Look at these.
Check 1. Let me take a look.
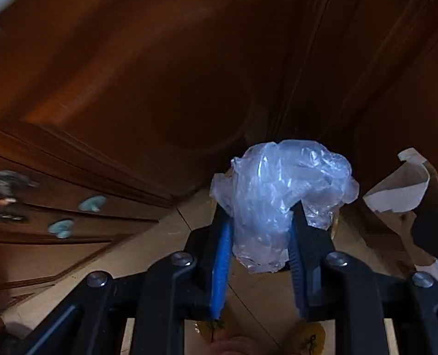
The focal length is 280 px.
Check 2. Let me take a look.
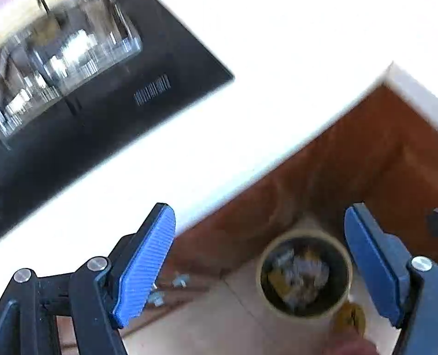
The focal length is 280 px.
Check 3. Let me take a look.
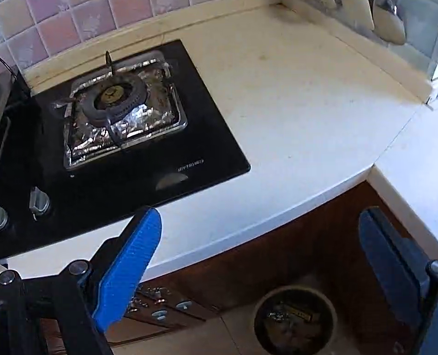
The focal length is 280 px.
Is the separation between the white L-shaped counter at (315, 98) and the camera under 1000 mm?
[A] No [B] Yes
[B] Yes
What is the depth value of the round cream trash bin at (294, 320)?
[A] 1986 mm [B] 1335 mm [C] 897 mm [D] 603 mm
[C] 897 mm
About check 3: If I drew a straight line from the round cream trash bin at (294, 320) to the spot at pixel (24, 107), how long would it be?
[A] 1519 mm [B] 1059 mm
[B] 1059 mm
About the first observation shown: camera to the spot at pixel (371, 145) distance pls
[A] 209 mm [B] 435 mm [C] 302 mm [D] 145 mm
[B] 435 mm
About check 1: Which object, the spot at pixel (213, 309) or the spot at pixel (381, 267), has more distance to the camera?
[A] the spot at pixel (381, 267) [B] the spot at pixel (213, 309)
[A] the spot at pixel (381, 267)
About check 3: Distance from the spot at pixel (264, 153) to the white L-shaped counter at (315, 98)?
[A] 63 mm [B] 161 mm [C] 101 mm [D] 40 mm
[B] 161 mm
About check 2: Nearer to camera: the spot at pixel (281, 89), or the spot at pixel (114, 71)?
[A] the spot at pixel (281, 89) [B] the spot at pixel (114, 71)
[A] the spot at pixel (281, 89)
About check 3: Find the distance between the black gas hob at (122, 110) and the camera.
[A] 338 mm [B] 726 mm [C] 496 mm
[C] 496 mm
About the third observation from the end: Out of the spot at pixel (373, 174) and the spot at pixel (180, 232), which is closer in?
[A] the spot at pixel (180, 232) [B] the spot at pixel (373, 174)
[B] the spot at pixel (373, 174)
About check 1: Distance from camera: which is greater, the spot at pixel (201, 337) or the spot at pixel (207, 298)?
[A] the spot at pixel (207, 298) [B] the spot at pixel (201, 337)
[B] the spot at pixel (201, 337)
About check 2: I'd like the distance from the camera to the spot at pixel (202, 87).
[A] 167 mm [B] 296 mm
[B] 296 mm
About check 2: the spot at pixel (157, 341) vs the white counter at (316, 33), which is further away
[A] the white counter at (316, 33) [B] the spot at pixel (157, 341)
[B] the spot at pixel (157, 341)
